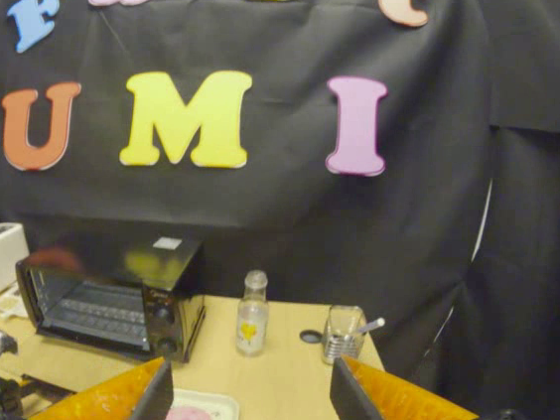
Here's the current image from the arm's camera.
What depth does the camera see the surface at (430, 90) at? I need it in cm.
Looks like 79.0 centimetres.

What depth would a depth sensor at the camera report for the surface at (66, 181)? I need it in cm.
Its depth is about 76.3 centimetres.

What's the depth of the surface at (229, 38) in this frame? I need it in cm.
Approximately 73.6 centimetres.

